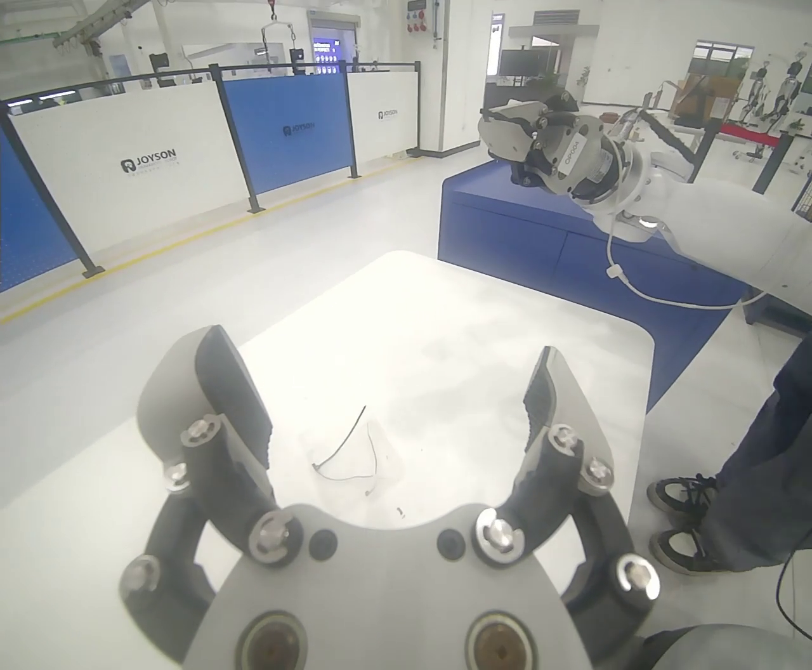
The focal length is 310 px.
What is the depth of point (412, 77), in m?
3.901
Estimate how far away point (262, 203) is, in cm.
312.4
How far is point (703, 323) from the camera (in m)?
0.533
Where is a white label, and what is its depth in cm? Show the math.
Location: (579, 140)
Edges: (562, 173), (582, 135)
Size in pixels = √((582 - 562)² + (173 - 135)²) = 43 px
Physical size ≈ 3.8 cm
Depth = focal length × physical size / size in pixels = 310 × 3.8 / 43 = 27.4 cm
